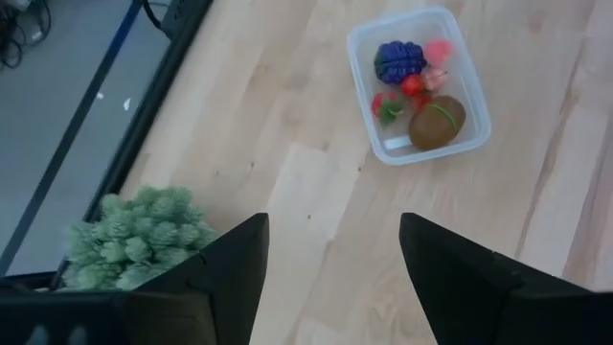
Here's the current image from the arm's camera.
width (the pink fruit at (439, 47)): 30 mm
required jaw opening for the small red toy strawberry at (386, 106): 34 mm
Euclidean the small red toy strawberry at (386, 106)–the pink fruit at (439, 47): 84 mm
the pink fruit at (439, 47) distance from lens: 340 mm
